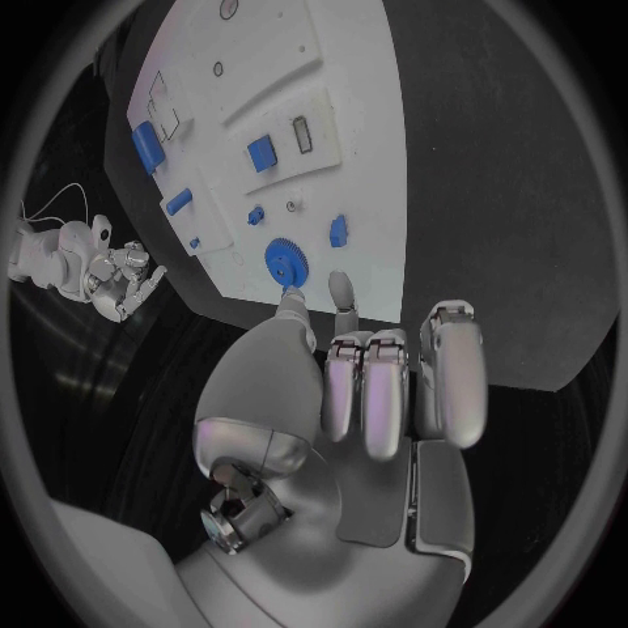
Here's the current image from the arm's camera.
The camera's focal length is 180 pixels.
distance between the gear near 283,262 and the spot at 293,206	6.1 centimeters.
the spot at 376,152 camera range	10.7 centimeters.
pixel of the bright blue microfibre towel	Not in frame.
